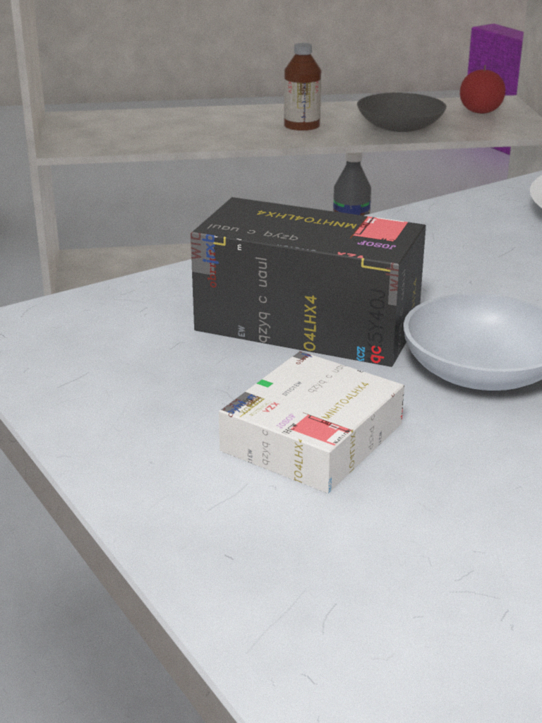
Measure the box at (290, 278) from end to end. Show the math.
Actual size ≈ 15.4 cm
Opposite edges: (191, 264), (420, 297)
Apparent size = √((420 − 191)² + (297 − 264)²) = 231 px
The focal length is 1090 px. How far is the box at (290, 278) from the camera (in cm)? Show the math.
Depth = focal length × actual size ÷ apparent size = 1090 × 15.4 ÷ 231 = 72.7 cm
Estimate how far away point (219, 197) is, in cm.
314.3
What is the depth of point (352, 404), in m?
0.60
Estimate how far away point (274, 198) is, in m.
3.13
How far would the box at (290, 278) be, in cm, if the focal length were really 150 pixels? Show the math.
Depth = focal length × actual size ÷ apparent size = 150 × 15.4 ÷ 231 = 10.0 cm
